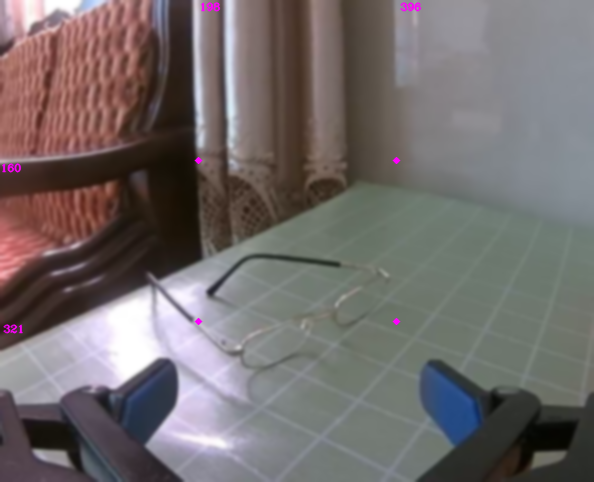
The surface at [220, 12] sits 528 mm from the camera.
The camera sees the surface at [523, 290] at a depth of 317 mm.
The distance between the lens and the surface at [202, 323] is 284 mm.
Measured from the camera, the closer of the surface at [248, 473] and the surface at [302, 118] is the surface at [248, 473].
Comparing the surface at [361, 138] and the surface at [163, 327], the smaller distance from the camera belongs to the surface at [163, 327].
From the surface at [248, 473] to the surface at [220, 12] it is 540 mm.
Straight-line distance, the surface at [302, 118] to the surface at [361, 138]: 95 mm.
